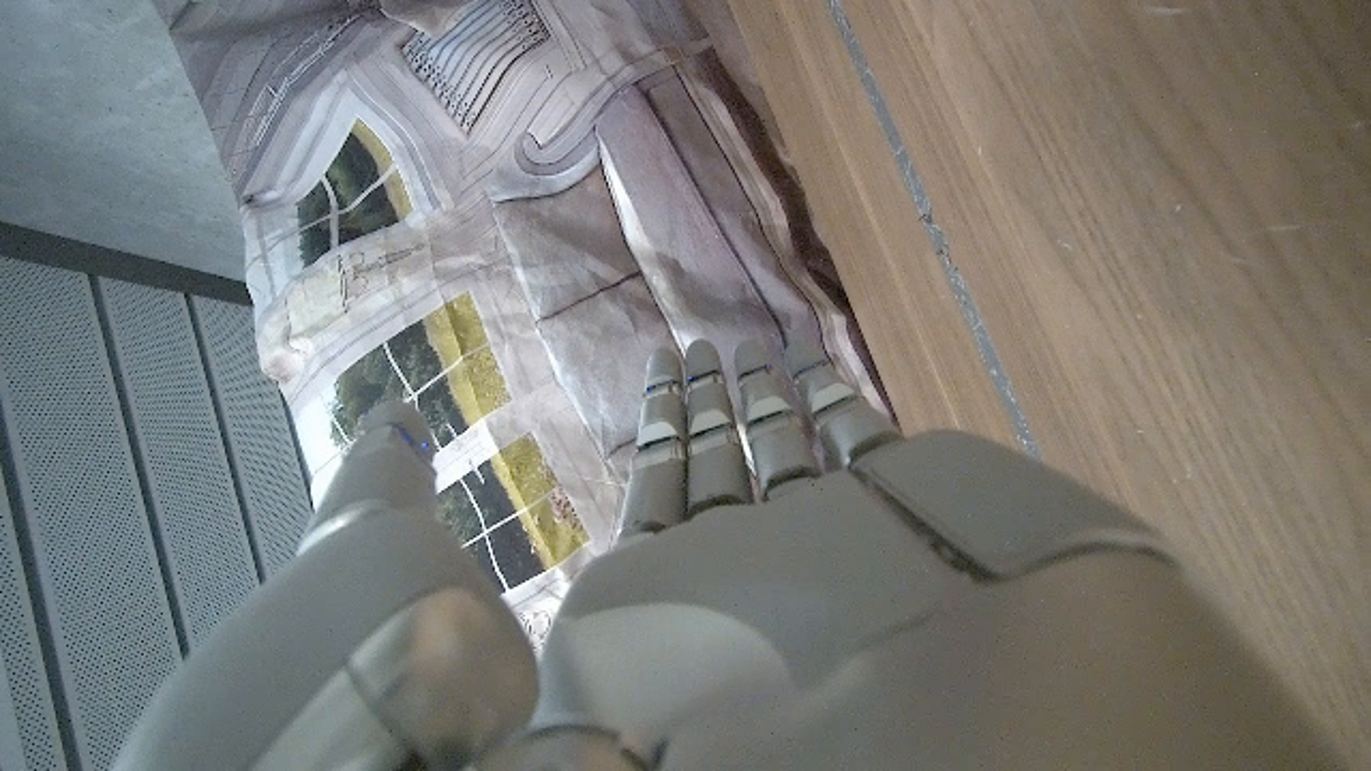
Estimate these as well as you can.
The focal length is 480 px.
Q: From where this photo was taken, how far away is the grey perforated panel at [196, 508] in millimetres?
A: 1152
